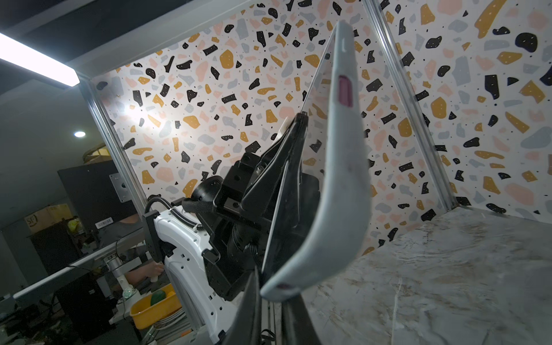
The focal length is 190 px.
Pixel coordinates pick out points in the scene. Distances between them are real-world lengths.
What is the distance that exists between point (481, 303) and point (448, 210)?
0.436 meters

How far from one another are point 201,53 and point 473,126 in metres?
0.915

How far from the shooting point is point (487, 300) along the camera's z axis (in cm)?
37.6

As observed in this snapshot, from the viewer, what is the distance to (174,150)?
71.8 cm

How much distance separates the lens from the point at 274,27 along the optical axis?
733mm

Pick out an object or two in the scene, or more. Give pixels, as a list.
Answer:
- grey phone case (337,179)

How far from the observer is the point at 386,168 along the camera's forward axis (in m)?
0.734

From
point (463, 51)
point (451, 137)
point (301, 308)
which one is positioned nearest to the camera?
point (301, 308)

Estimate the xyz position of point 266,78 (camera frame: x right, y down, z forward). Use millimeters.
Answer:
(-23, -328, 735)

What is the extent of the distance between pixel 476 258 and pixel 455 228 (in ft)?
0.440

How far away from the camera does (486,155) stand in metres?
0.556

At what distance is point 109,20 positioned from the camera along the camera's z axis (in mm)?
1924

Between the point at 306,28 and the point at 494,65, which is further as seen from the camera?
the point at 306,28

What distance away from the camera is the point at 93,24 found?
6.140 ft

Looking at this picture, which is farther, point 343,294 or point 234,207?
point 343,294

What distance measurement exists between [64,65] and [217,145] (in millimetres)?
478

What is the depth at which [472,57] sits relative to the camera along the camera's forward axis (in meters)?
0.499

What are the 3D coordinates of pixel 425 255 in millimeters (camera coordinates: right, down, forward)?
(431, 222, 545)
